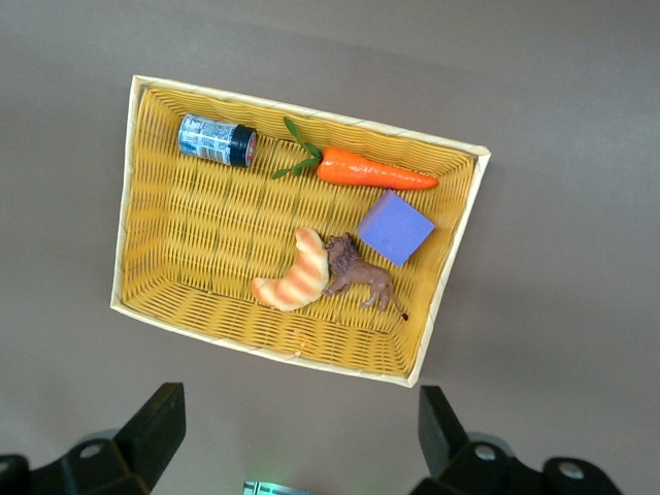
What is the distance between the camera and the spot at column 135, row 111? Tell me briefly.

43.5 cm from the camera.

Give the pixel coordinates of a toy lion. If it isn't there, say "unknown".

column 356, row 276

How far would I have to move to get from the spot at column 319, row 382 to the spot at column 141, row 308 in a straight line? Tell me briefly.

About 25.6 cm apart.

